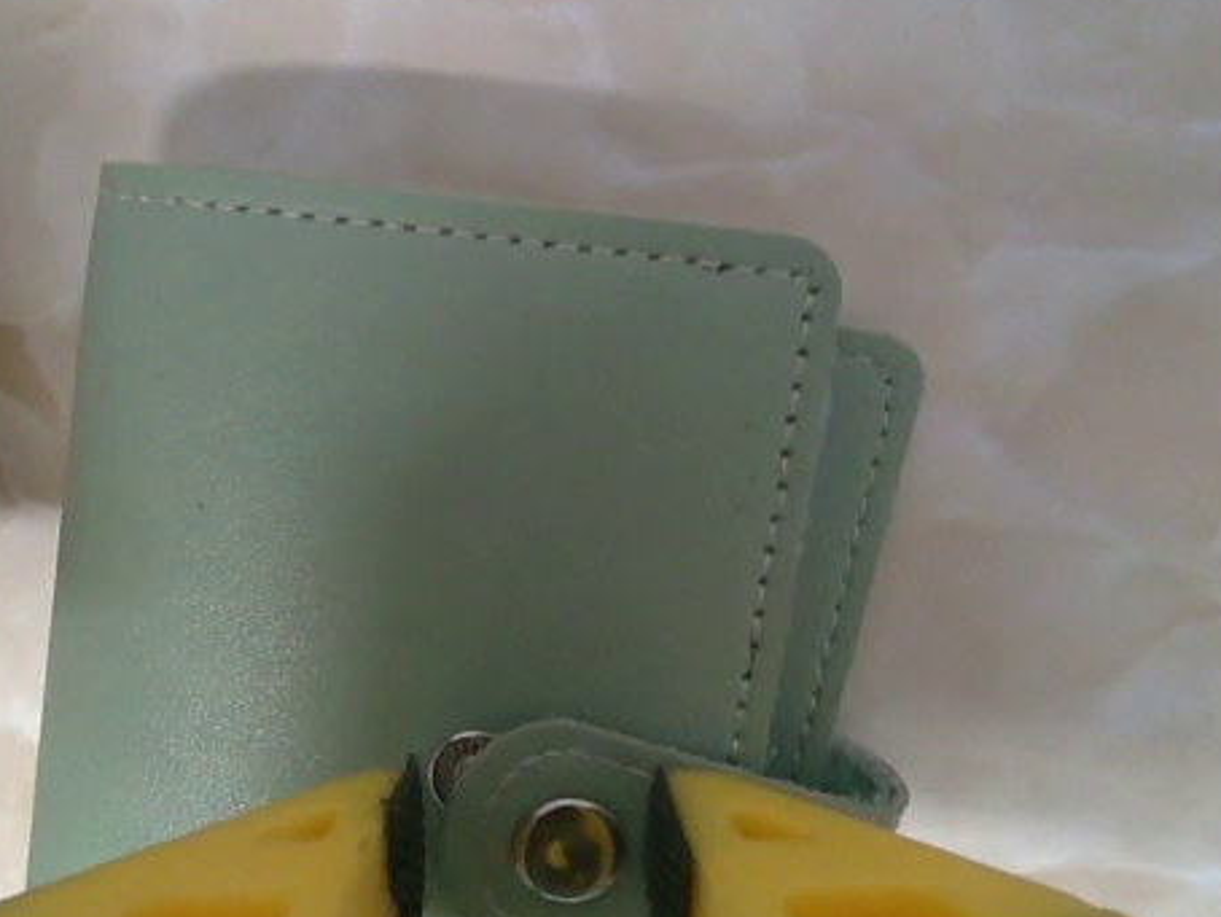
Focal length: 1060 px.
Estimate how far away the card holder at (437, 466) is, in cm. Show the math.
True size: about 7.8 cm
Edge pixels: (56, 583), (846, 664)
Size in pixels = sqrt((846 - 56)^2 + (664 - 583)^2) = 794 px
Distance from the camera = focal length * true size / size in pixels = 1060 * 7.8 / 794 = 10.4 cm
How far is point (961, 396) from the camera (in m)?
0.106
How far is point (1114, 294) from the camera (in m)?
0.103
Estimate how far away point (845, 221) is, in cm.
10.5
